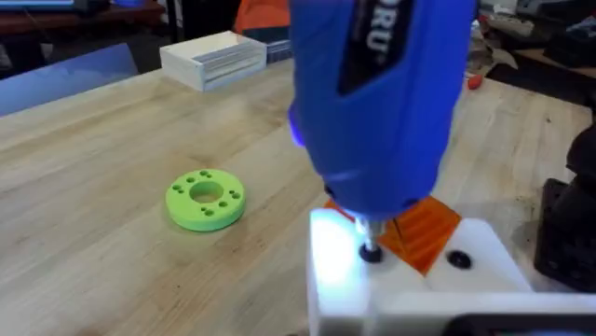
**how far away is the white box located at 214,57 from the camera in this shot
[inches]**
25.2 inches

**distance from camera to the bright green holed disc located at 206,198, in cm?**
40.1 centimeters

